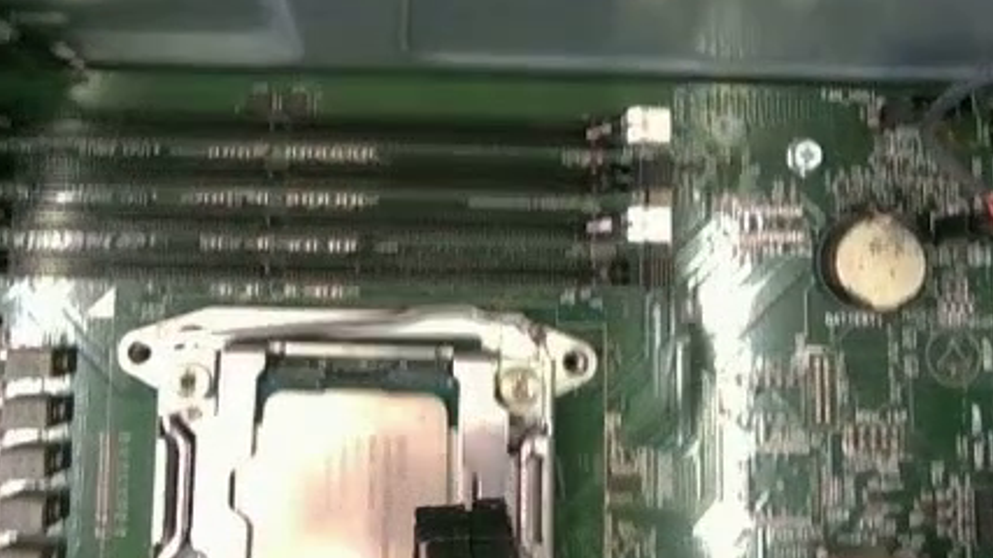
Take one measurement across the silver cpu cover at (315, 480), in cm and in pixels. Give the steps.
Real span ≈ 8.2 cm
Endpoints: (156, 480), (549, 480)
Span in the image = 549 − 156 = 393 px
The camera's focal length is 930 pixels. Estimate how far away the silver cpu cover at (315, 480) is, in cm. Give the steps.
Depth = focal length × real span / span in the image = 930 × 8.2 / 393 = 19.4 cm
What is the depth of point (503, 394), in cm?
19.4
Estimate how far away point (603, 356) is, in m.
0.201
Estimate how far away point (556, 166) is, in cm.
20.3
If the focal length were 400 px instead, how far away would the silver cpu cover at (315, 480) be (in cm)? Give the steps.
Depth = focal length × real span / span in the image = 400 × 8.2 / 393 = 8.3 cm
